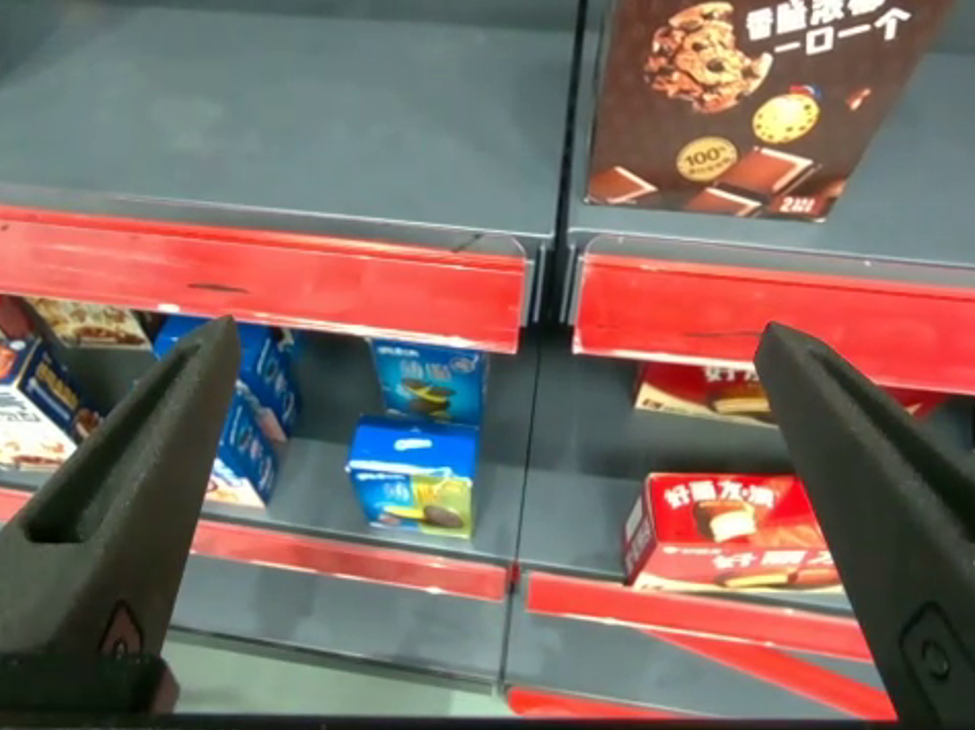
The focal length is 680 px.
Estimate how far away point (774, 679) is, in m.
0.842
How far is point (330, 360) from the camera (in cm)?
70.9
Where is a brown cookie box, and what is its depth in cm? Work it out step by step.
Pixel: (850, 56)
Endpoints: (597, 105), (893, 105)
Apparent size = 893 - 597 = 296 px
Real size: about 9.1 cm
Distance from the camera = focal length * real size / apparent size = 680 * 9.1 / 296 = 20.9 cm
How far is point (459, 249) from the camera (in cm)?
28.4
